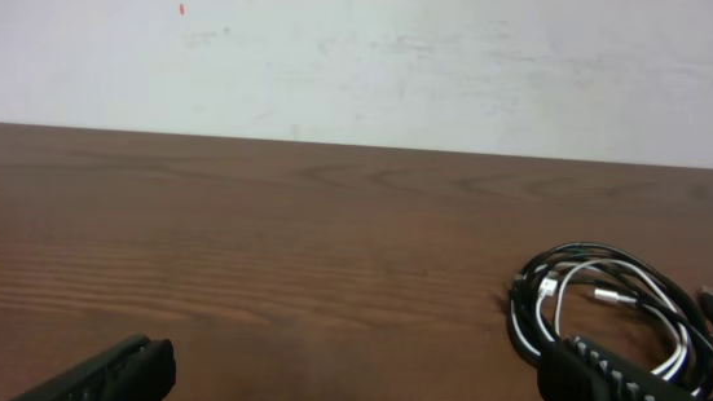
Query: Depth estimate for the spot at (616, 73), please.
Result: 574 millimeters or so.
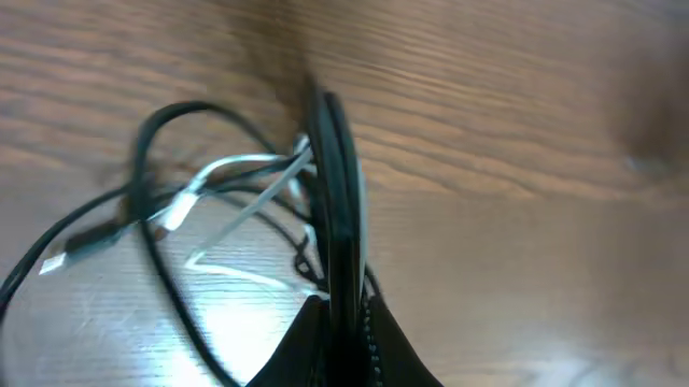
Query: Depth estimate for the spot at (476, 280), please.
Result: 316 millimeters or so.
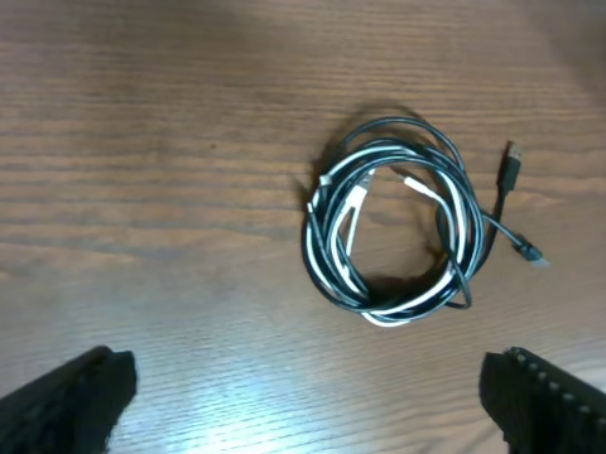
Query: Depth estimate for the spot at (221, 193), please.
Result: 284 millimeters or so.
